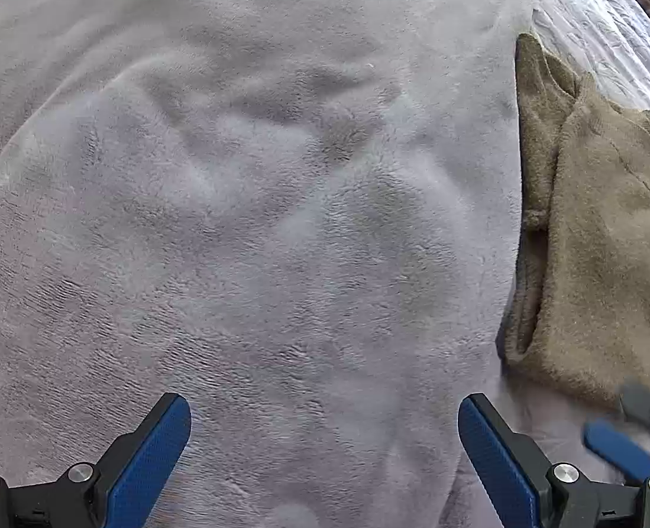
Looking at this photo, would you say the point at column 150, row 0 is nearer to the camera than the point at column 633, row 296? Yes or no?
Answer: Yes.
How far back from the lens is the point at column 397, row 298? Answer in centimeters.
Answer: 16.3cm.
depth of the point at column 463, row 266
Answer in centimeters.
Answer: 17.1cm.
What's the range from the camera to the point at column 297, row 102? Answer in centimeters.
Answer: 17.6cm.
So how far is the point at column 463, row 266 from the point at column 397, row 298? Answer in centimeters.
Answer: 4.0cm.
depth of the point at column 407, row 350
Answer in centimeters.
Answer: 15.9cm.
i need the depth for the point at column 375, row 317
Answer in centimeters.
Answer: 16.0cm.
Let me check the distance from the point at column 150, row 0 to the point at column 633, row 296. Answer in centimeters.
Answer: 39.4cm.
